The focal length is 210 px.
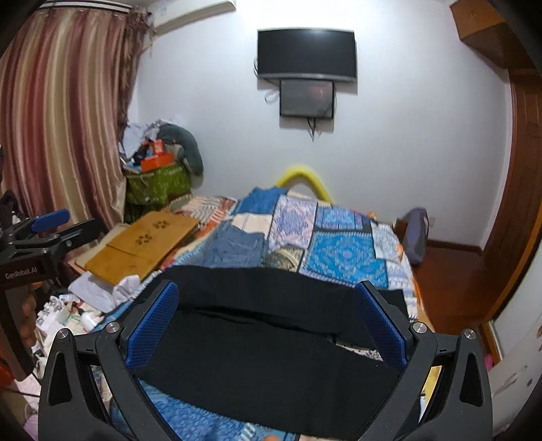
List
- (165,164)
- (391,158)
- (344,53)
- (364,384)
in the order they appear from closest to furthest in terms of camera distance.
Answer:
(364,384) → (344,53) → (391,158) → (165,164)

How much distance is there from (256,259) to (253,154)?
1.22m

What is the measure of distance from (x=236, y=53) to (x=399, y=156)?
5.008 ft

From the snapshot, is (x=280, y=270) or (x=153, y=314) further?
(x=280, y=270)

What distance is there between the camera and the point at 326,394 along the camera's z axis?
0.23m

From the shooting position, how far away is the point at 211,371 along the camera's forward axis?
0.818 feet

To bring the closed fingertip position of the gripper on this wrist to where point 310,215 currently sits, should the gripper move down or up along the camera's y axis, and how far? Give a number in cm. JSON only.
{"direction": "up", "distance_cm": 7.7}

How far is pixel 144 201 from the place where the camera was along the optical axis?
1.57m

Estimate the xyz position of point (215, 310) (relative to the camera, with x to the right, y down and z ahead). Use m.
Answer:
(-0.095, 0.164, 0.370)

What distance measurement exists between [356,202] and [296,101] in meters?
0.92

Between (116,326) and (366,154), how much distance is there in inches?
65.86

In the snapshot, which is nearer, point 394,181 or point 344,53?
point 344,53

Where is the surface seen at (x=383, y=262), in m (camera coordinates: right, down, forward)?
(0.372, 0.115, 0.573)

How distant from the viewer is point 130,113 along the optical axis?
1.60m

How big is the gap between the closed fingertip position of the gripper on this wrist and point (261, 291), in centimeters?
32.5

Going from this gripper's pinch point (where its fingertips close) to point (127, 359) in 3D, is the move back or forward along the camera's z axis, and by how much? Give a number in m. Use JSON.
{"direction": "back", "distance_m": 0.072}

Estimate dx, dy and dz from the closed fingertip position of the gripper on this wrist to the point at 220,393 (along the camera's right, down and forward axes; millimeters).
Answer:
(-63, 198, 88)

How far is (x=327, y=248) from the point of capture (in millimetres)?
678

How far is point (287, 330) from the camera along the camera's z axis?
335mm

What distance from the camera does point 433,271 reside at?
4.128 ft

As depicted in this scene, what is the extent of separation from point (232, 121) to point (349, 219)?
4.130 ft

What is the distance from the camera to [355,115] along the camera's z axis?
1282 millimetres

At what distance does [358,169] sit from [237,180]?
1.01 m

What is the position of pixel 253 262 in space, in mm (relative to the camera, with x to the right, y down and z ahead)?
(-33, 109, 605)

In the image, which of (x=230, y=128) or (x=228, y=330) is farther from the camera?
(x=230, y=128)

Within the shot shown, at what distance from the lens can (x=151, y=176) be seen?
1.44m

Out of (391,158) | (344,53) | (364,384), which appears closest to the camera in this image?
(364,384)
